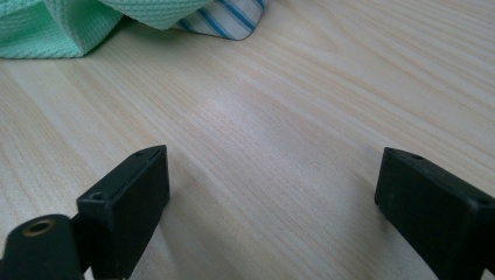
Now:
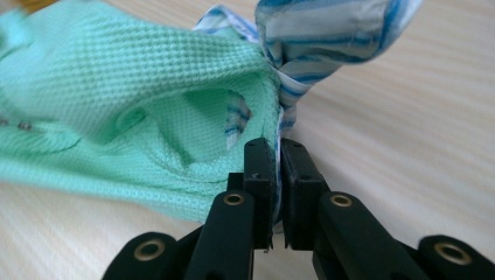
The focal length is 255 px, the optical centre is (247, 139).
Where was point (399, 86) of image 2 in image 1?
out of view
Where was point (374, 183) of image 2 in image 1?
[484, 95]
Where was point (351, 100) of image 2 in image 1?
[453, 27]
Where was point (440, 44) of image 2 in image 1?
out of view
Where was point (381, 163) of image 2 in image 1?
[489, 79]
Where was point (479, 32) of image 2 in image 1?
out of view
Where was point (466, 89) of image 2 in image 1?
out of view
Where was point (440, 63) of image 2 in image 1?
out of view
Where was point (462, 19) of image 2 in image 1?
out of view
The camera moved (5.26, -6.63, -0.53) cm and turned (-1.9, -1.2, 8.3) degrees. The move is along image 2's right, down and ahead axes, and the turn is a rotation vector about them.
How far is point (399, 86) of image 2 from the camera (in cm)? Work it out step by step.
Same point in image 1: out of view, so can't triangulate
Depth by eye ≈ 15.1 cm
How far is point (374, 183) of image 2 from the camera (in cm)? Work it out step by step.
Same point in image 1: (484, 95)
Lens distortion: small
Without the rotation = (484, 95) rotated by (1.9, 1.2, -8.3) degrees = (486, 50)
Disparity in y = 50 - 183 = -133 px
Pixels from centre = 50 - 139 = -89 px
Depth = (focal length · move down - pixels from centre · move ahead) / disparity = (255 · (-6.63) - (-89) · (-0.53)) / (-133) = (-1690.65 - 47.17) / (-133) = -1737.82 / (-133) = 13.1 cm
